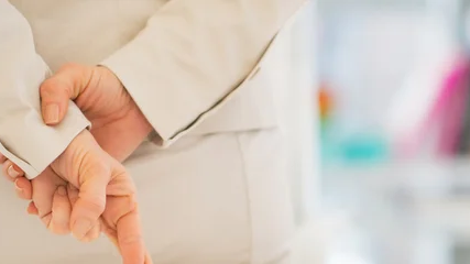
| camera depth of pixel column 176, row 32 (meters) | 1.4 |
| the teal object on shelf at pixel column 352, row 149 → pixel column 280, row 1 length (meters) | 1.6 |
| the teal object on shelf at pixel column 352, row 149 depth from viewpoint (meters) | 3.0 |
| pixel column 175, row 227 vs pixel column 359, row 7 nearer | pixel column 175, row 227 |
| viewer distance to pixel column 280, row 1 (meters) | 1.4 |
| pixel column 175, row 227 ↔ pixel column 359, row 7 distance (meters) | 1.7 |
